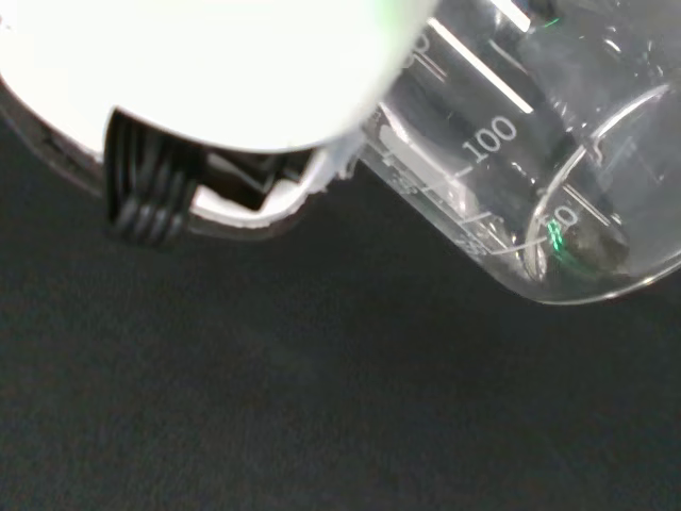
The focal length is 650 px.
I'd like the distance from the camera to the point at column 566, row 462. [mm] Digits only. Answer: 244
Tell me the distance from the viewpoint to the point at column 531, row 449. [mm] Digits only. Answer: 243
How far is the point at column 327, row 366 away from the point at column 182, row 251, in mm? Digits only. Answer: 68
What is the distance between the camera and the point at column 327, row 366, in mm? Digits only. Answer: 239
